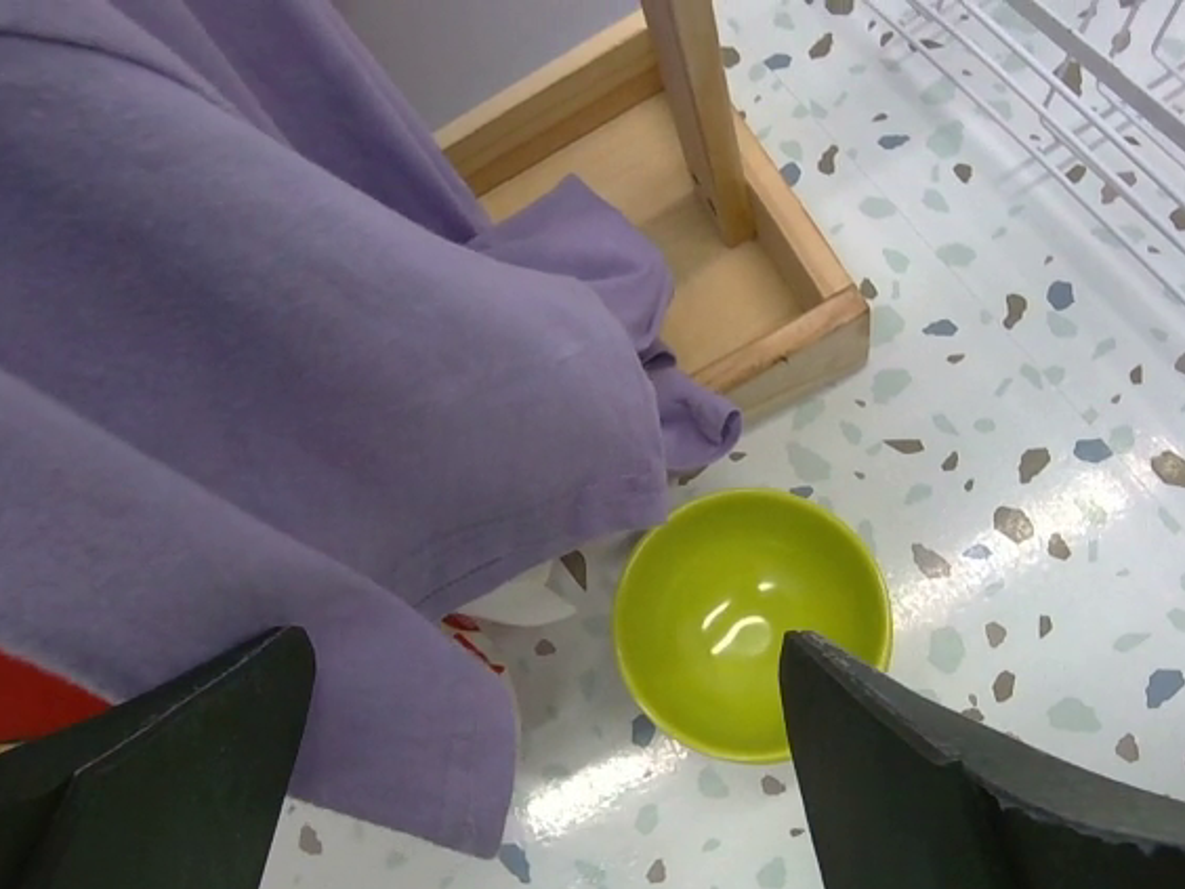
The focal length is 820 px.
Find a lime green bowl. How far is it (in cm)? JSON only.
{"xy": [740, 568], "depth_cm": 36.8}
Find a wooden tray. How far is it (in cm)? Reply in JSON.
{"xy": [629, 114], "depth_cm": 49.8}
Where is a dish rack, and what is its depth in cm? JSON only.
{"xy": [1129, 89], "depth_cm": 30.1}
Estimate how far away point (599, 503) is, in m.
0.228
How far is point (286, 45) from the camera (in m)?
0.317
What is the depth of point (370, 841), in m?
0.421
